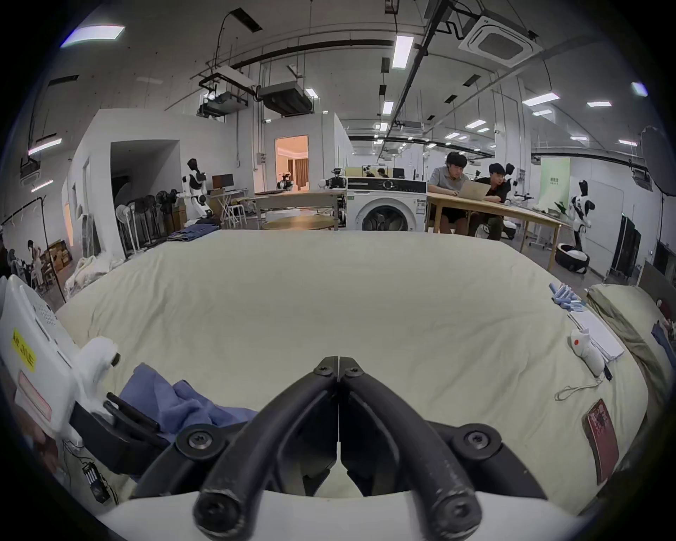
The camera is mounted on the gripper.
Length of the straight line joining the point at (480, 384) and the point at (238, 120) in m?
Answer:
7.08
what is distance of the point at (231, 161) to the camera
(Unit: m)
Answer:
4.97
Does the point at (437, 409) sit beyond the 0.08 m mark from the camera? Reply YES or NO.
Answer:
YES
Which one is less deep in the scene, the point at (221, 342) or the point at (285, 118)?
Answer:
point at (221, 342)
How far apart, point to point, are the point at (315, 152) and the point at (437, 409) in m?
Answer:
6.51
